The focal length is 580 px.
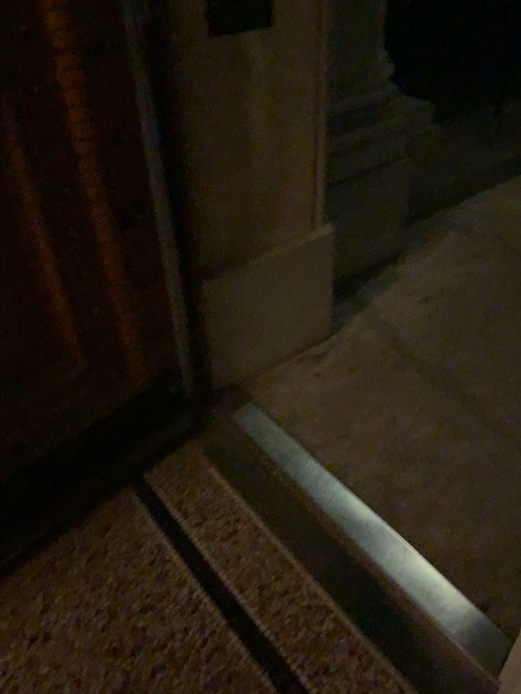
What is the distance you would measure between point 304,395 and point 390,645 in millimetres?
899

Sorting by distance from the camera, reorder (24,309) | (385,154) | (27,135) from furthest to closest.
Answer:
1. (385,154)
2. (24,309)
3. (27,135)

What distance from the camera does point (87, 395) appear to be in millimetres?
1549

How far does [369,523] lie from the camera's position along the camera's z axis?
161 cm

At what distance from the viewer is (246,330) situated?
2.02m

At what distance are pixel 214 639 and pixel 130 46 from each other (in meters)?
1.38

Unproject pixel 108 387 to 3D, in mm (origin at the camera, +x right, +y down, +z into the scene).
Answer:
(-416, 133, 1592)

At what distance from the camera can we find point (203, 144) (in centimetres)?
160

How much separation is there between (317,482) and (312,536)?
20 centimetres

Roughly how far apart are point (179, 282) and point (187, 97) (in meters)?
0.51

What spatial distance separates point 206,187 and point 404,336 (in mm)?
1088

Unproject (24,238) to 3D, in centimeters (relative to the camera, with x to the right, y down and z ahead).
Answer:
(-51, -22, 125)

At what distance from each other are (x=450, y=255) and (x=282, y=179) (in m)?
1.35

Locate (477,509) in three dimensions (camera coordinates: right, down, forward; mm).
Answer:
(618, 482, 1634)

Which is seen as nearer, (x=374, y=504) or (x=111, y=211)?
(x=111, y=211)

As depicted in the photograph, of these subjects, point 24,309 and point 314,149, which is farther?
point 314,149

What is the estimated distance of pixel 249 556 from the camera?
1.55 meters

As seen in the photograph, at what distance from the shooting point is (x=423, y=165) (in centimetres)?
311

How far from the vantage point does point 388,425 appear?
1933 millimetres

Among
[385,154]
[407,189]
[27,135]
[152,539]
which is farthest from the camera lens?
[407,189]

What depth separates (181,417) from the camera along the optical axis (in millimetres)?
1936

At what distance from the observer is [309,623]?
55.0 inches

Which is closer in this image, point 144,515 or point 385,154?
point 144,515
